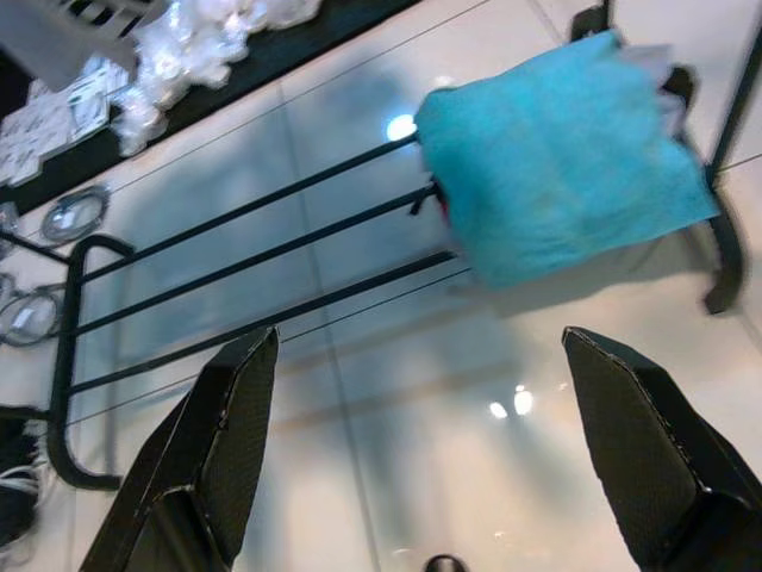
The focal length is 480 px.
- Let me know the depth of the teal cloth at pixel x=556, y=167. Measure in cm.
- I'd say 56.7 cm.
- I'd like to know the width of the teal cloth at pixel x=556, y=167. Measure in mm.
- Looks like 257 mm.
